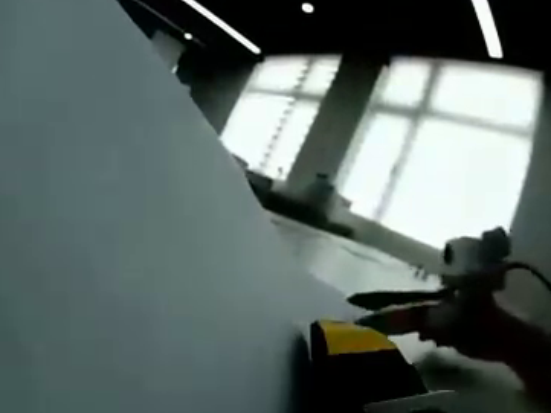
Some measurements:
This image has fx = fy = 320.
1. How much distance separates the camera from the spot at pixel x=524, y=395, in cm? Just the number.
25.6
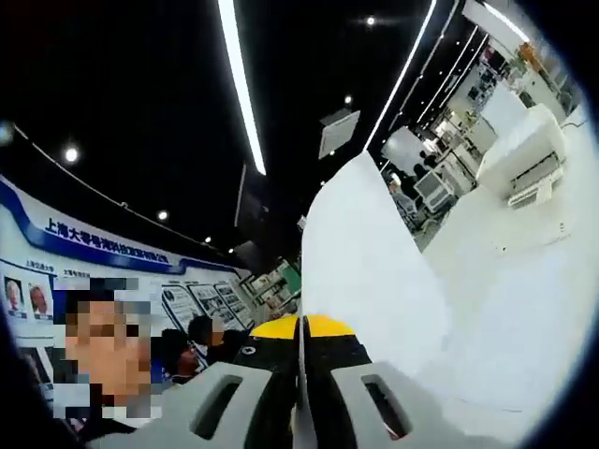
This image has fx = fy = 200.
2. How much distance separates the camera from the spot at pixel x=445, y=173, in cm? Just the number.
257.9
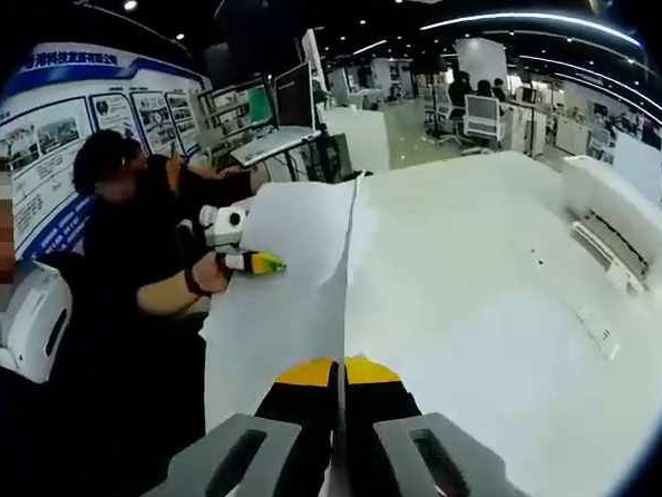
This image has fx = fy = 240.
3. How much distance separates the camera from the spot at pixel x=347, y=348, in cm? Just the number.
28.6
